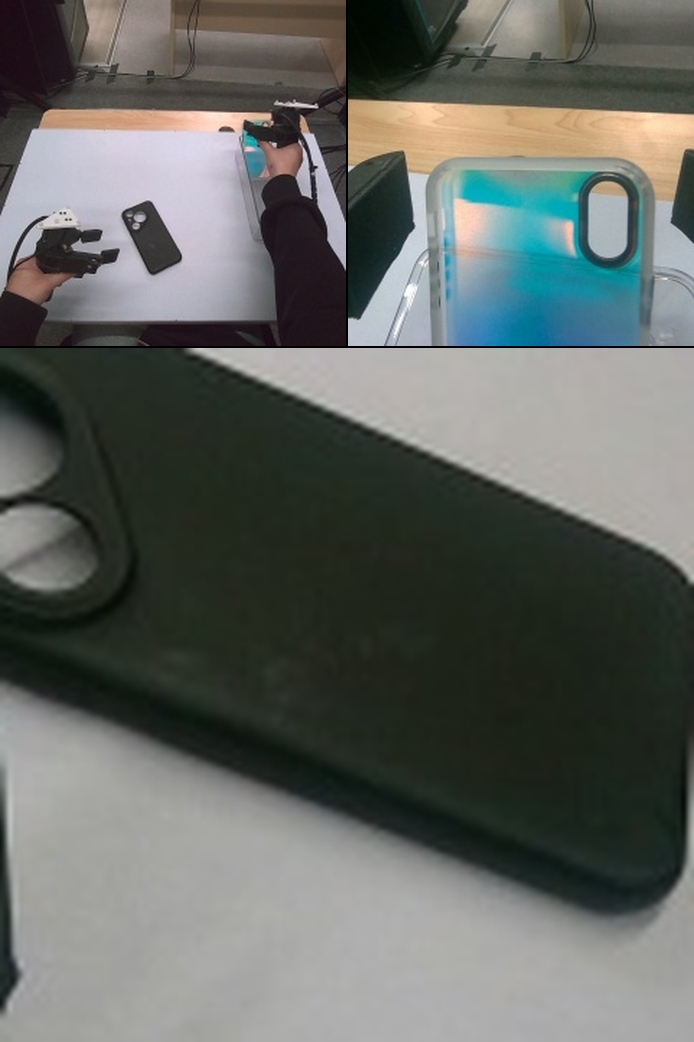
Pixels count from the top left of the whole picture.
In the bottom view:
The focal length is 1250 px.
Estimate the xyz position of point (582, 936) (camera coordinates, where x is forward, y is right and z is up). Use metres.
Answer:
(0.201, 0.037, -0.039)

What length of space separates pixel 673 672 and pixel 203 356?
0.335 feet

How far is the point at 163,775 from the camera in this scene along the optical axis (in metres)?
0.19

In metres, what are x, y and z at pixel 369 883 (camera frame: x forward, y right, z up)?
(0.193, 0.003, -0.029)

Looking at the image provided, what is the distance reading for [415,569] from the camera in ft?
0.72

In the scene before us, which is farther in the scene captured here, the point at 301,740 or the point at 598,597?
the point at 598,597

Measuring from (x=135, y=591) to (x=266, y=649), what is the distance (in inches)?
0.89

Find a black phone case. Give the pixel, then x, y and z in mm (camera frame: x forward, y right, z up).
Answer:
(255, 614), at (201, -15, 13)

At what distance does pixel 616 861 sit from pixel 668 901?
1.9 cm

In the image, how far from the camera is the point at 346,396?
253 mm

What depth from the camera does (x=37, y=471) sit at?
208 mm

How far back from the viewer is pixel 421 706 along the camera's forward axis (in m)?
0.20

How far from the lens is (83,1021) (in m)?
0.17

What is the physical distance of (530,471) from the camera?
26.0 centimetres

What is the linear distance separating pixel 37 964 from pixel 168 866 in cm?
2.5

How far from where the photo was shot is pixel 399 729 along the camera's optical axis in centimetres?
19.8

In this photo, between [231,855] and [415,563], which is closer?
[231,855]
